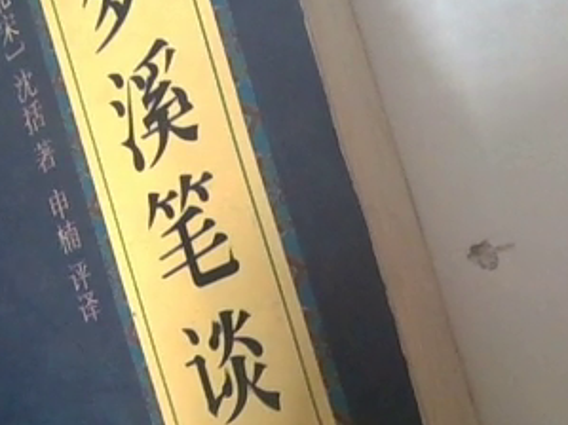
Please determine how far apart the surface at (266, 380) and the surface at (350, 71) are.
40 millimetres.

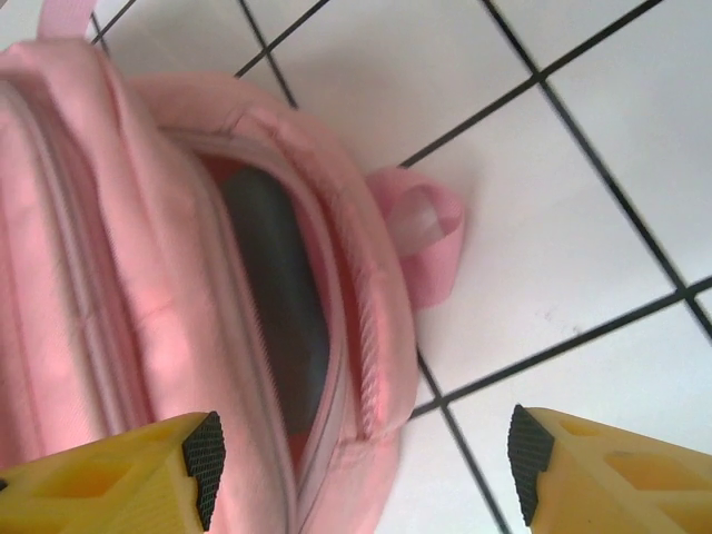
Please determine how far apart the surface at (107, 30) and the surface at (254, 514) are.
317 millimetres.

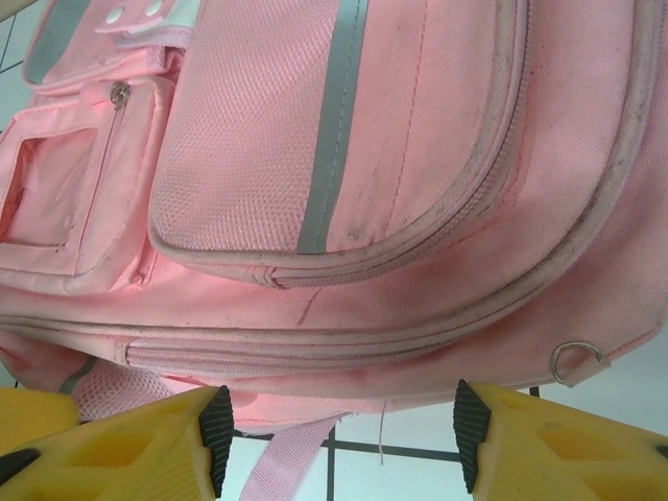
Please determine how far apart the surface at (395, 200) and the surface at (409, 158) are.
13 millimetres.

